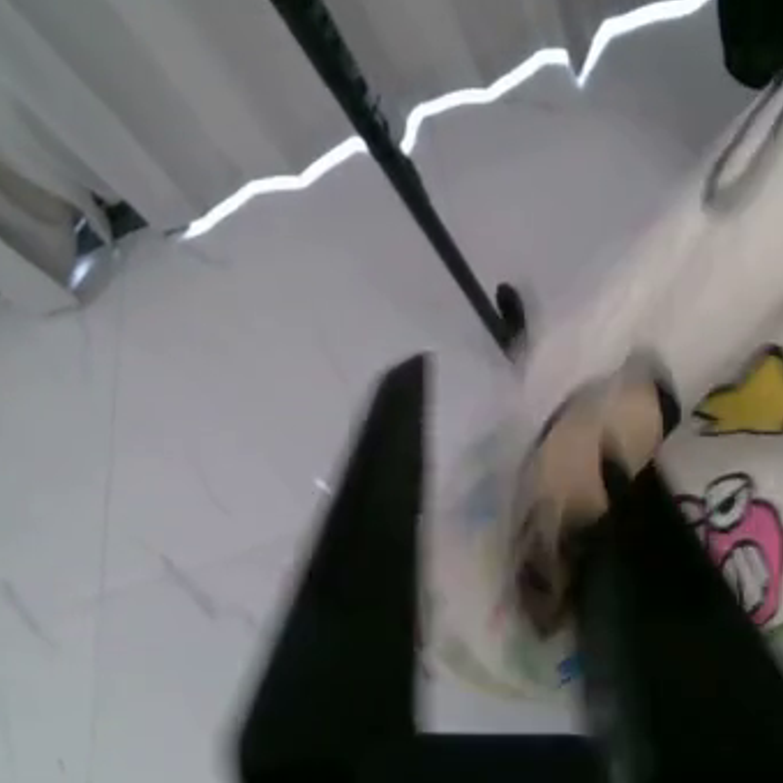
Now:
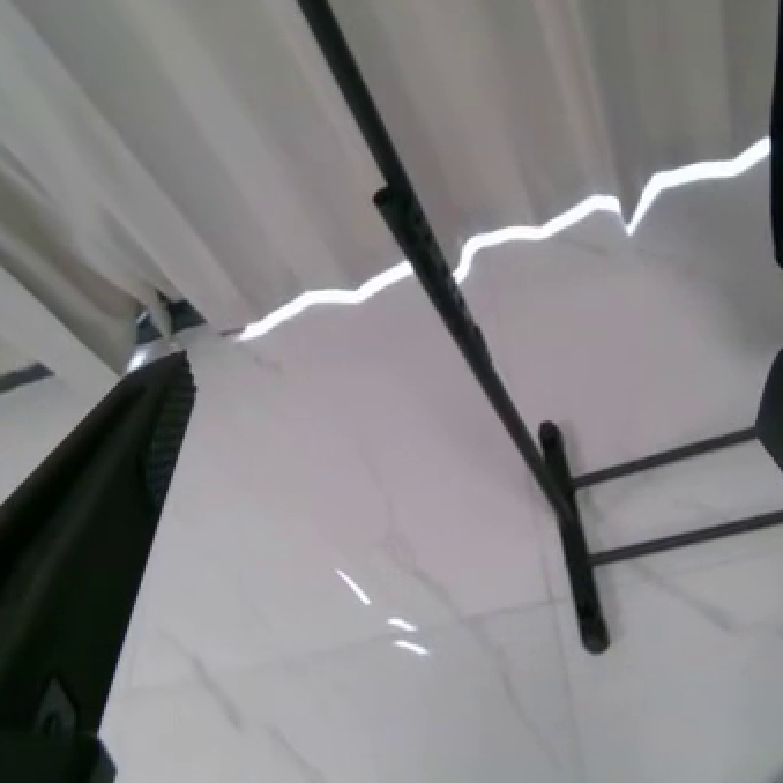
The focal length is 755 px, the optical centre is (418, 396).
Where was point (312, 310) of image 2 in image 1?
[257, 201]
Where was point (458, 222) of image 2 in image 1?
[401, 90]
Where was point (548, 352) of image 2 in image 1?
[502, 217]
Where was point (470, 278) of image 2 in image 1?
[417, 148]
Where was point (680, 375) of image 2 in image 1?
[638, 226]
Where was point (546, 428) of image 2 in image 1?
[503, 290]
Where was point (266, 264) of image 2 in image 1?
[203, 154]
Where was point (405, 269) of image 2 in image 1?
[350, 143]
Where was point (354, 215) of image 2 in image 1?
[289, 91]
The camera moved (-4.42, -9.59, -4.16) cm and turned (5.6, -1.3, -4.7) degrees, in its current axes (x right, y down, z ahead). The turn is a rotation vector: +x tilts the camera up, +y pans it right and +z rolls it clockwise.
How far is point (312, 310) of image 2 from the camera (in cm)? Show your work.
In image 1: (257, 201)
Lens distortion: small
Corrected for the turn = (257, 201) rotated by (-5.6, 1.3, 4.7) degrees = (291, 267)
Parallax in y = 267 - 310 = -43 px
Pixels from centre = 267 - 396 = -129 px
Depth = (focal length × move down - pixels from centre × move ahead) / parallax = (755 × (-9.59) - (-129) × (-4.16)) / (-43) = (-7240.45 - 536.64) / (-43) = -7777.09 / (-43) = 180.9 cm
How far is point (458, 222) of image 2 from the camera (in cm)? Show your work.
In image 1: (401, 90)
Lens distortion: small
Corrected for the turn = (401, 90) rotated by (-5.6, 1.3, 4.7) degrees = (440, 173)
Parallax in y = 173 - 222 = -49 px
Pixels from centre = 173 - 396 = -223 px
Depth = (focal length × move down - pixels from centre × move ahead) / parallax = (755 × (-9.59) - (-223) × (-4.16)) / (-49) = (-7240.45 - 927.68) / (-49) = -8168.13 / (-49) = 166.7 cm
